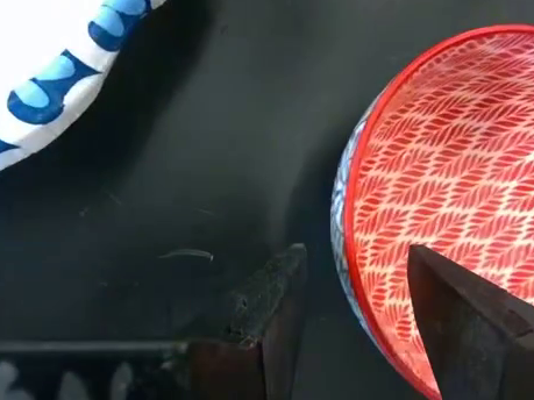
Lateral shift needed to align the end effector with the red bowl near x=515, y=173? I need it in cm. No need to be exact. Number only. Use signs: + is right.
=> +7
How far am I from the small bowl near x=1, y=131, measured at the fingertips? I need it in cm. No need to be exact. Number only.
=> 10
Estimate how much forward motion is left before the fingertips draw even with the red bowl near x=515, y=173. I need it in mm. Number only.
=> 59
